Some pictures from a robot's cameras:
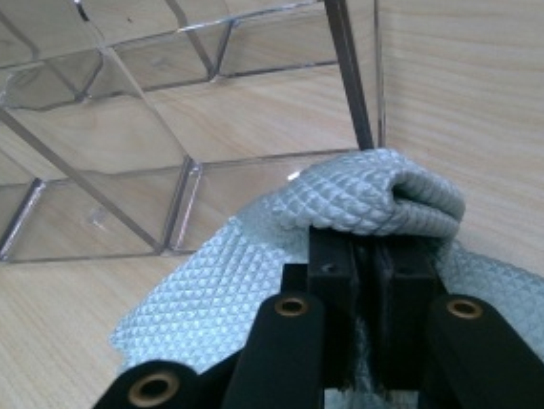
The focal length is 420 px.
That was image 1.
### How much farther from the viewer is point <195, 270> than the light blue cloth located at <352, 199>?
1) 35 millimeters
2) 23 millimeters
1) 35 millimeters

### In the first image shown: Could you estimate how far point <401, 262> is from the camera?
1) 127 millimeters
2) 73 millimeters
2) 73 millimeters

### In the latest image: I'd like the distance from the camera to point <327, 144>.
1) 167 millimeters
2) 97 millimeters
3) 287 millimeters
1) 167 millimeters

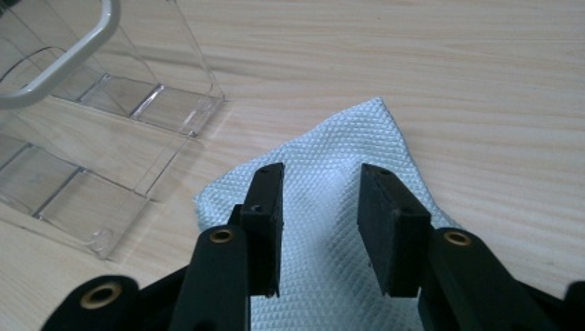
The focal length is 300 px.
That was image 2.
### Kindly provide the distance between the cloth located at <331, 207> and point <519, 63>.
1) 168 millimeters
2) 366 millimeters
1) 168 millimeters

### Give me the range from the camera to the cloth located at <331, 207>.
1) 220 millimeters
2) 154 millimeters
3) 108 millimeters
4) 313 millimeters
2) 154 millimeters

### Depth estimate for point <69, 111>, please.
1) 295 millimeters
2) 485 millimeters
1) 295 millimeters

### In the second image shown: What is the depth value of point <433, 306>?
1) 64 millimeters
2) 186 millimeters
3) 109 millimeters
1) 64 millimeters

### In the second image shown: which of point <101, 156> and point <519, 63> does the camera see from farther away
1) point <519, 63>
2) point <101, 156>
2) point <101, 156>

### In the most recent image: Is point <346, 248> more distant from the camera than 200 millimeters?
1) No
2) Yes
1) No

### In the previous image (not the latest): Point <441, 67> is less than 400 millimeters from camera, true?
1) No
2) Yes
2) Yes

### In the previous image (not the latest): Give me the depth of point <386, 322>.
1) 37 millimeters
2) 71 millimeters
2) 71 millimeters

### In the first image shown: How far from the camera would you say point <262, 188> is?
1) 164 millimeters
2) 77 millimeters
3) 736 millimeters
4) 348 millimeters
1) 164 millimeters

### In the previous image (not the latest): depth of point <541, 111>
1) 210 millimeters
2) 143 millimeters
2) 143 millimeters

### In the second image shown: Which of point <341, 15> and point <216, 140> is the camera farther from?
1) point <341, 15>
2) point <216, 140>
1) point <341, 15>

